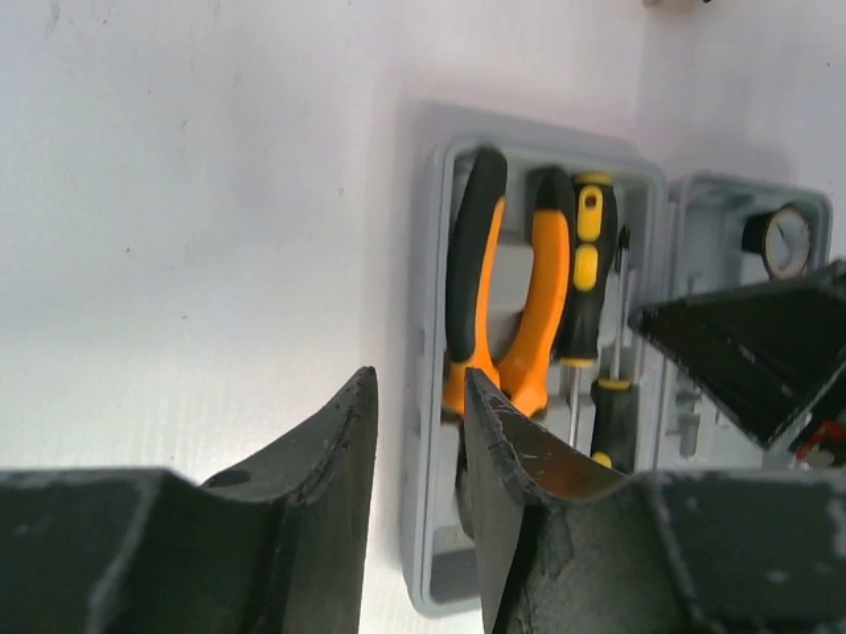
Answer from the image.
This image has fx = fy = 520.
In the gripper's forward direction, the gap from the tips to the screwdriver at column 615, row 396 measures 0.045 meters.
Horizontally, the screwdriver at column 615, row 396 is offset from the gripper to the right.
